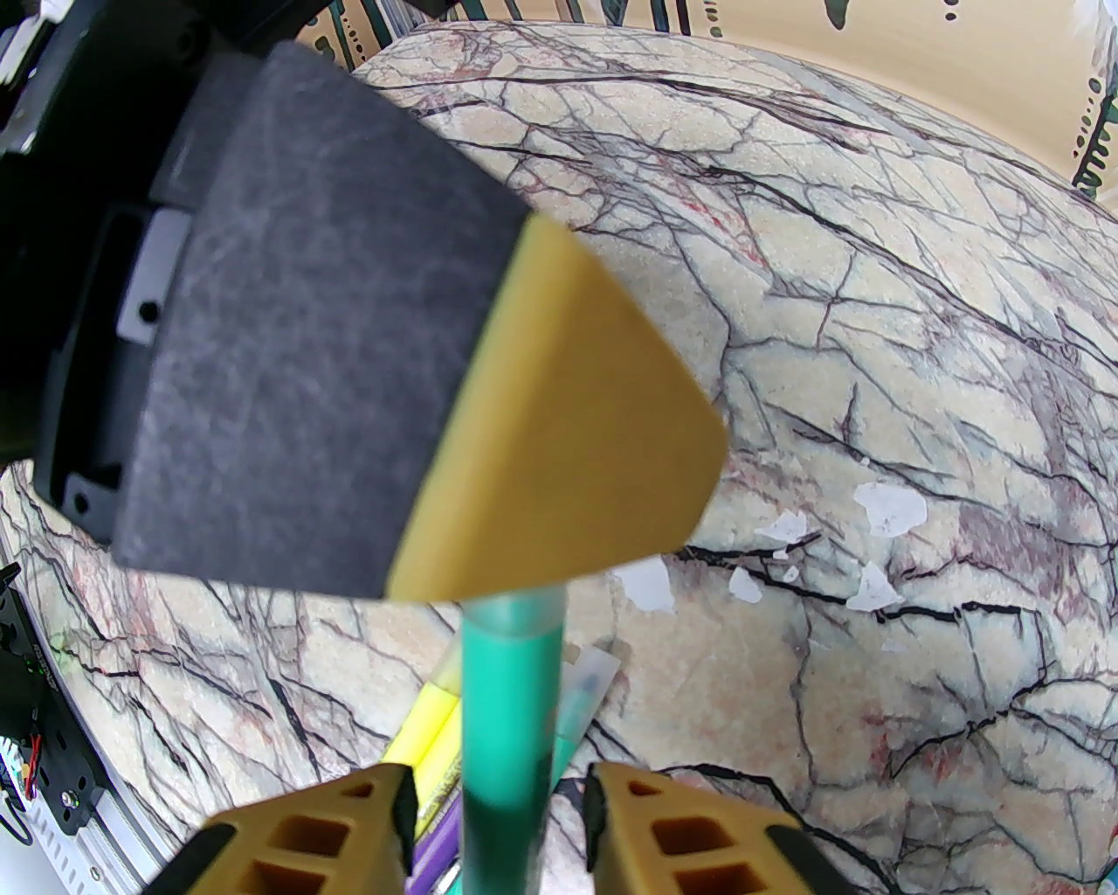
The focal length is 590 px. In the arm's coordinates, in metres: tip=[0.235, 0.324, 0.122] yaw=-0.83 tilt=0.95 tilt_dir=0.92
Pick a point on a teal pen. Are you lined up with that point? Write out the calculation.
Teal pen: at (510, 632)
Spot straight below the gripper: (517, 744)
Error right in the picture ≈ 0.004 m
Error up in the picture ≈ 0.016 m
Picture right, in the arm's axes = (cos(yaw), sin(yaw)) = (cos(-0.83), sin(-0.83)) = (0.675, -0.738)
Picture up, in the arm's axes = (-sin(yaw), cos(yaw)) = (0.738, 0.675)
Move = error right · picture right + error up · picture up = 0.004 · (0.675, -0.738) + 0.016 · (0.738, 0.675) = (0.015, 0.008) m
New position = tip + move = (0.235, 0.324) + (0.015, 0.008) = (0.250, 0.332) m
Length of the move = √(0.015² + 0.008²) = 0.017 m
Lined up (within 0.02 m)? 0.017 < 0.02, so yes
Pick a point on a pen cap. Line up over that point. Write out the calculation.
Pen cap: at (588, 678)
Spot straight below the gripper: (517, 744)
Error right in the picture ≈ -0.001 m
Error up in the picture ≈ 0.018 m
Picture right, in the arm's axes = (cos(yaw), sin(yaw)) = (cos(-0.83), sin(-0.83)) = (0.675, -0.738)
Picture up, in the arm's axes = (-sin(yaw), cos(yaw)) = (0.738, 0.675)
Move = error right · picture right + error up · picture up = -0.001 · (0.675, -0.738) + 0.018 · (0.738, 0.675) = (0.013, 0.013) m
New position = tip + move = (0.235, 0.324) + (0.013, 0.013) = (0.248, 0.337) m
Length of the move = √(0.013² + 0.013²) = 0.018 m
Already lined up (within 0.02 m)? 0.018 < 0.02, so yes
